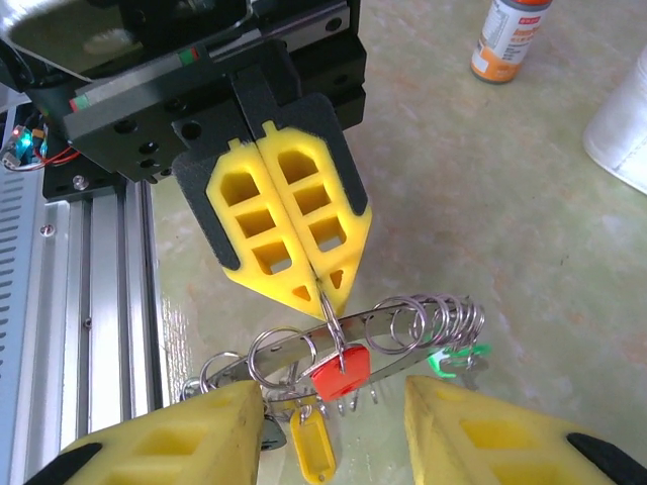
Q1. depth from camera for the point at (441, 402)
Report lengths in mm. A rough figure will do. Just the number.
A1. 76

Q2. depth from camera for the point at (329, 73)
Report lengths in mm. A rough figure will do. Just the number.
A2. 147

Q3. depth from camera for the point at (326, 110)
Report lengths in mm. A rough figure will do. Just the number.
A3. 121

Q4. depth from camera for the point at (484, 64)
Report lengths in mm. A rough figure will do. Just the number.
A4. 423

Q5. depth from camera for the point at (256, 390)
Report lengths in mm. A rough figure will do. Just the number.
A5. 87

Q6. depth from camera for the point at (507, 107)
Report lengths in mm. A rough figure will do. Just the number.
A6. 421

